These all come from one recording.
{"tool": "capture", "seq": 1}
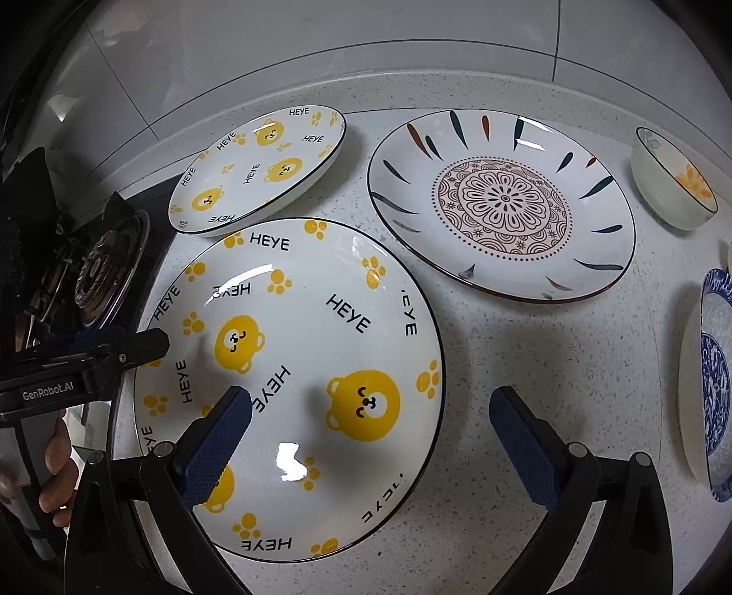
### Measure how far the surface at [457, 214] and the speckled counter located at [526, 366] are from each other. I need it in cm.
I'd say 11.2 cm.

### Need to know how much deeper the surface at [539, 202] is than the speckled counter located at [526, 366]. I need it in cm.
The surface at [539, 202] is 3.5 cm farther back.

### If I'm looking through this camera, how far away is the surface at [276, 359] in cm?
I'd estimate 16.7 cm.

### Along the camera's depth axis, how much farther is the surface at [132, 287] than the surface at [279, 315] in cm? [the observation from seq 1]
Approximately 6.1 cm.

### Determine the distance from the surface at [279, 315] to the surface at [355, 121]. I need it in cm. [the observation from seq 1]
~25.7 cm

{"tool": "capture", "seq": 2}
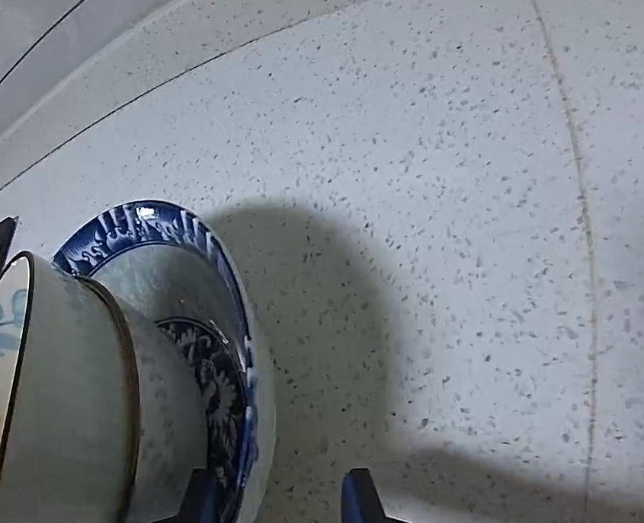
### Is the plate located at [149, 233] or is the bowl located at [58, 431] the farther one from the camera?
The more distant is the plate.

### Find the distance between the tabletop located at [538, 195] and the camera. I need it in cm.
13.5 cm from the camera.

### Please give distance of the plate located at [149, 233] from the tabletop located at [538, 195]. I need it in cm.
roughly 13.1 cm

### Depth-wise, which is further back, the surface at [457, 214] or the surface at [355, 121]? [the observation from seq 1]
The surface at [355, 121], it's more distant.

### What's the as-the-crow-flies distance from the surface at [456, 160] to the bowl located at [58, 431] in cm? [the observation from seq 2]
roughly 14.3 cm

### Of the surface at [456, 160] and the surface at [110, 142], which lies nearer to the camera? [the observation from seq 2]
The surface at [456, 160] is closest.

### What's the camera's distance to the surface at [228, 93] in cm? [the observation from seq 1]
27.8 cm.

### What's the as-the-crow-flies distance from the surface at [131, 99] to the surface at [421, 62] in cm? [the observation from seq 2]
Approximately 21.1 cm.

